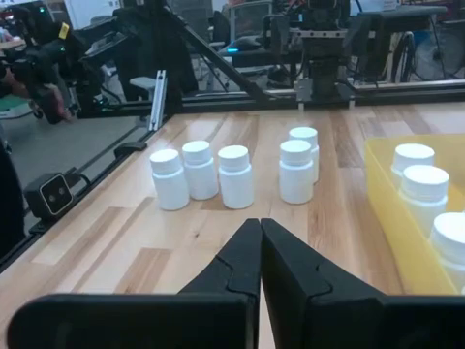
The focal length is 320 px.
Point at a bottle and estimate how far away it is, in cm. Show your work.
Position in the image: (169, 175)
Endpoints: (162, 151), (176, 208)
Apparent size = sqrt((176 - 162)**2 + (208 - 151)**2) = 59 px
Actual size ~ 7.5 cm
Distance = focal length * actual size / apparent size = 320 * 7.5 / 59 = 40.7 cm
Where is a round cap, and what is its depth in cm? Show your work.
Position in the image: (233, 156)
Endpoints: (220, 158), (248, 158)
Apparent size = 248 - 220 = 28 px
Actual size ~ 3.3 cm
Distance = focal length * actual size / apparent size = 320 * 3.3 / 28 = 37.7 cm
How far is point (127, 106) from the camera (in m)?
0.83
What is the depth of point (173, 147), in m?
0.59
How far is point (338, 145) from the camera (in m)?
0.52
